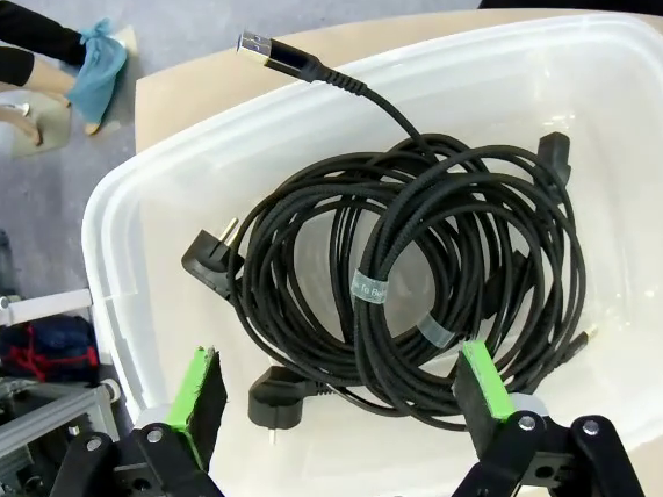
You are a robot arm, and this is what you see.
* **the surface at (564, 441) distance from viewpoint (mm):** 89
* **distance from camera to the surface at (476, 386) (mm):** 114
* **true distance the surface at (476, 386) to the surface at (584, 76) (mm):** 192
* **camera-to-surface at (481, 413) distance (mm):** 108
